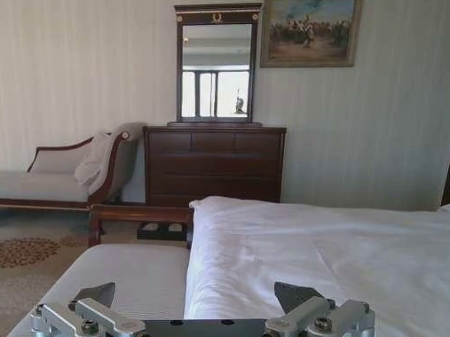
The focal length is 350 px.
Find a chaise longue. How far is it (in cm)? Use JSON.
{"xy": [49, 186], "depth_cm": 292.9}
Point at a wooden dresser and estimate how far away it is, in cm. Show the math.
Pixel: (195, 160)
Edges: (146, 164), (281, 164)
Span in the image = 281 - 146 = 135 px
Physical span ≈ 114.8 cm
Depth = focal length * physical span / span in the image = 350 * 114.8 / 135 = 297.6 cm
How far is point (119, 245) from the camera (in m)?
1.527
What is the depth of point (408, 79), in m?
3.065
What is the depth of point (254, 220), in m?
1.247
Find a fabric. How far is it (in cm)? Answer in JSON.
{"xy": [390, 260], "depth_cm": 91.7}
